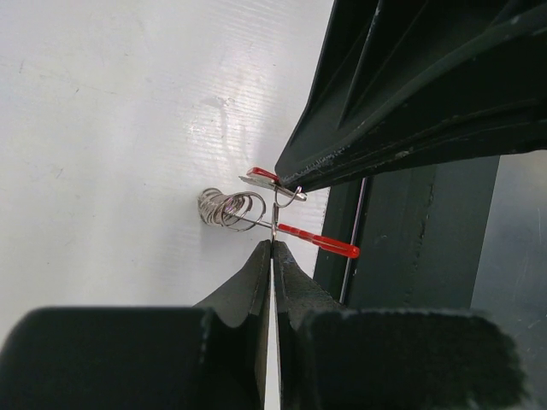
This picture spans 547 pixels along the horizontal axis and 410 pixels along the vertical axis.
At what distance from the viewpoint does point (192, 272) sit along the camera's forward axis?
290mm

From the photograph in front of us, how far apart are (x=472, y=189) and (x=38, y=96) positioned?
39.4cm

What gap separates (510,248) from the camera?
340mm

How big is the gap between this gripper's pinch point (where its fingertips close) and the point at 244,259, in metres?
0.15

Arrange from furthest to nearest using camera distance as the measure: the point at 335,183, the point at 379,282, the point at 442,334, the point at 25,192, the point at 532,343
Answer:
the point at 532,343, the point at 379,282, the point at 25,192, the point at 335,183, the point at 442,334

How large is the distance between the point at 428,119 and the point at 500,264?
0.33m

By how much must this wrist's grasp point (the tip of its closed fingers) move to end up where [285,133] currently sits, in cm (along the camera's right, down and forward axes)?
(1.0, -8.5, 14.9)

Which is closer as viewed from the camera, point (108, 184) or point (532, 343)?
point (108, 184)

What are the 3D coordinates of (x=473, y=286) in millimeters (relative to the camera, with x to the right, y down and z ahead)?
(199, 77, 334)

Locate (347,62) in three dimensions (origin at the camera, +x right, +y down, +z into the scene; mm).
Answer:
(24, -49, 110)

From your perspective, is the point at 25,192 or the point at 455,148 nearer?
the point at 455,148

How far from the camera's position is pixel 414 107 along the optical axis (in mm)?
78

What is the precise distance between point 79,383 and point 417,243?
13.01 inches

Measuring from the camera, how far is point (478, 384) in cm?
2.9

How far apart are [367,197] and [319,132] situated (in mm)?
216

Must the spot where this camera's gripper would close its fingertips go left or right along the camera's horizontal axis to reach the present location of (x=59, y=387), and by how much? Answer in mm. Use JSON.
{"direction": "left", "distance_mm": 17}

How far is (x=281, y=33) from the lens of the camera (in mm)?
294

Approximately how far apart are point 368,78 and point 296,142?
3.8 centimetres

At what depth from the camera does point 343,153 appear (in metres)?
0.10

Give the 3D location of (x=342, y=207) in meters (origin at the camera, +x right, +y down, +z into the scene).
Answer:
(0.063, -0.003, 0.314)

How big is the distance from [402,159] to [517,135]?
0.093ft

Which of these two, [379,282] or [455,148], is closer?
[455,148]

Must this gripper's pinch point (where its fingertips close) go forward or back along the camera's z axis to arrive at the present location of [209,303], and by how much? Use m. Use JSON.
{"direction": "back", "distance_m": 0.067}

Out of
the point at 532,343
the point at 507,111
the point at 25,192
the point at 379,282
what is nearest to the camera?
the point at 507,111

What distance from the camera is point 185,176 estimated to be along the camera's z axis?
0.936 feet

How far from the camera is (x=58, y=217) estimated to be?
0.27 m

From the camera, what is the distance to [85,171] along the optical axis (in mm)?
271
